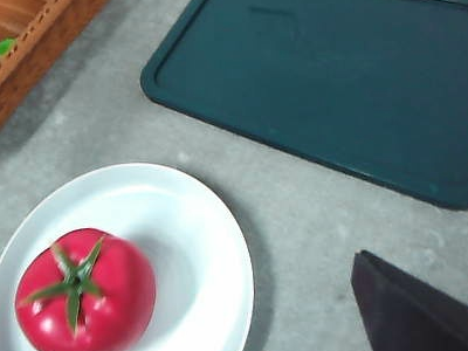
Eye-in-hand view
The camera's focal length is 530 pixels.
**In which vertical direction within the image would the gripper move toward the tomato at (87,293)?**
Down.

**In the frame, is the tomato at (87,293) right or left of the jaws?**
Left.

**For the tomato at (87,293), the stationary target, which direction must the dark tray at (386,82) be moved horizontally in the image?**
Left.

